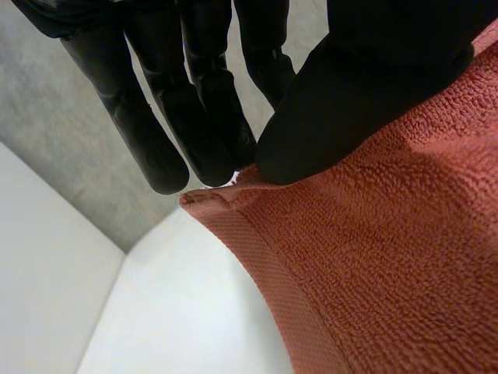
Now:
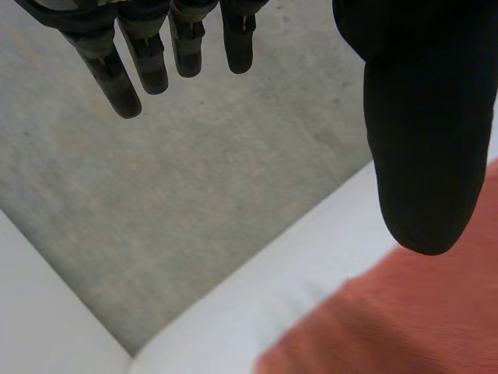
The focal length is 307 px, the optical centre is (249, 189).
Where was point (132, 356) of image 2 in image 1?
[125, 253]
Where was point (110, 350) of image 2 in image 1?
[100, 245]
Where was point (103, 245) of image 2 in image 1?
[79, 133]
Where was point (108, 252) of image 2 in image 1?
[85, 141]
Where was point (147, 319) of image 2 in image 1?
[138, 215]
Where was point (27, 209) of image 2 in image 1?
out of view
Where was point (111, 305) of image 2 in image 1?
[97, 202]
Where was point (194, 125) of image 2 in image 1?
out of view
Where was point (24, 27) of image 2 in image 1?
out of view
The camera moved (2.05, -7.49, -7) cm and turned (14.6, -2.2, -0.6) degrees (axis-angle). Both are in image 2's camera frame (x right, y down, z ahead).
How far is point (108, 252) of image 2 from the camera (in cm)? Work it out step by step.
Match in image 1: (85, 141)
Lens distortion: small
With the camera's turn undone = (85, 141) rotated by (-14.6, 2.2, 0.6) degrees = (101, 218)
Parallax in y = 218 - 252 = -34 px
Pixels from centre = 218 - 189 = 29 px
Depth = (focal length * move down - pixels from centre * move ahead) / parallax = (307 * (-7.49) - 29 * (-7)) / (-34) = (-2299.43 - (-203)) / (-34) = -2096.43 / (-34) = 61.7 cm
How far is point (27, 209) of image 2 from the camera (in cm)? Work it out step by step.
Match in image 1: out of view, so can't triangulate
Estimated depth ≈ 59.0 cm
